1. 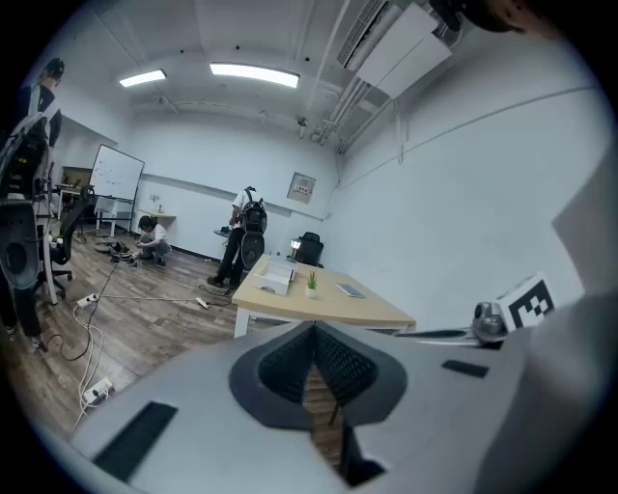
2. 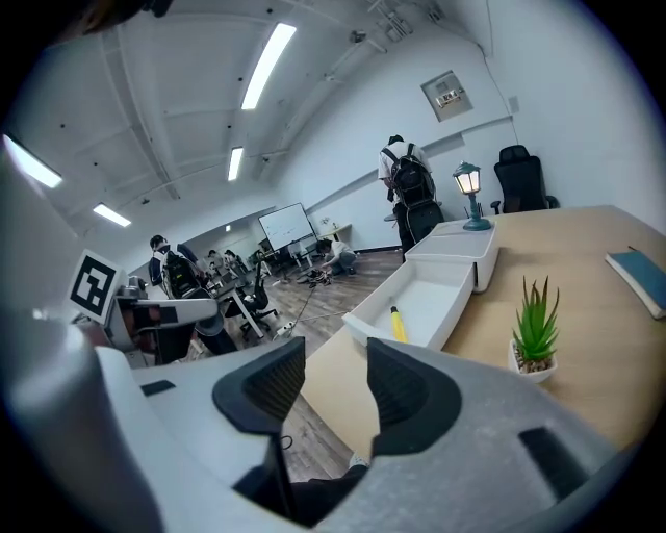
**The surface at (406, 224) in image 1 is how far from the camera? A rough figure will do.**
About 3 ft.

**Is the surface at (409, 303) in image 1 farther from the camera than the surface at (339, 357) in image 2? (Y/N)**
Y.

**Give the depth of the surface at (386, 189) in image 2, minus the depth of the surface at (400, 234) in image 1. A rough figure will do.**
4 ft.

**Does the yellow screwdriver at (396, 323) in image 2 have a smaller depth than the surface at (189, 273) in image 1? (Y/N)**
Y.

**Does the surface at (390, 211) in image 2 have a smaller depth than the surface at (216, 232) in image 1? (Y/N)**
N.

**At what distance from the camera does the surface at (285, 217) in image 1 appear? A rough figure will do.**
About 9 ft.

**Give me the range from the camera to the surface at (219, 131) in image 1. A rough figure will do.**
About 8 ft.

